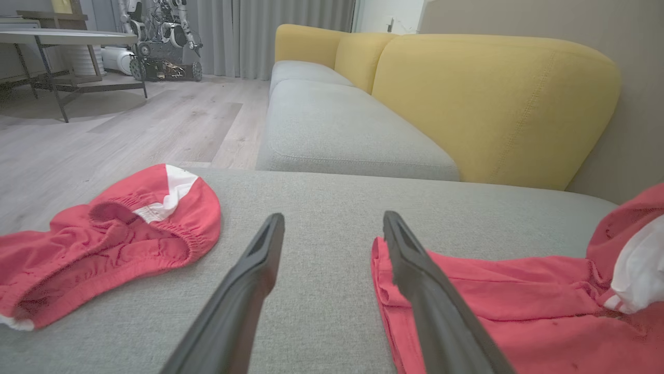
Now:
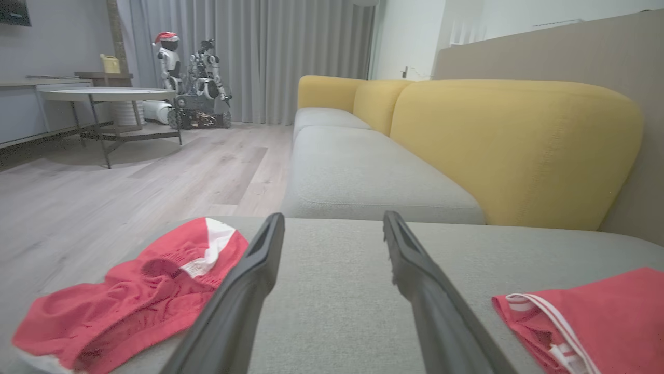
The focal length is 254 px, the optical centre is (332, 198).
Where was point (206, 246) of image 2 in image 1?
[166, 193]
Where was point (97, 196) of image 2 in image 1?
[54, 151]
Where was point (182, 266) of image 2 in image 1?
[135, 210]
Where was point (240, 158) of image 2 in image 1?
[212, 113]
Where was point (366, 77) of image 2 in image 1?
[349, 29]
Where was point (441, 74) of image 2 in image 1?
[428, 28]
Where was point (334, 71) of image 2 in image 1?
[315, 21]
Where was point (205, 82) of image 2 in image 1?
[171, 27]
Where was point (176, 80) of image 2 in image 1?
[138, 24]
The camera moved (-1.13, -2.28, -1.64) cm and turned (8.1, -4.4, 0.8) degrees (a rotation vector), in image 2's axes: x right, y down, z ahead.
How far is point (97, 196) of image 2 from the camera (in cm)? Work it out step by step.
In image 1: (54, 151)
Lens distortion: too large to triangulate
Depth by eye ≈ 125.0 cm
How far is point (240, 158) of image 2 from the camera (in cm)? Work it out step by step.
In image 1: (212, 113)
Lens distortion: small
With the camera's turn undone = (212, 113) rotated by (-8.1, 4.4, -0.8) degrees = (238, 155)
Disparity in y = 155 − 158 = -3 px, too small to triangulate
Depth by eye ≈ 203.1 cm
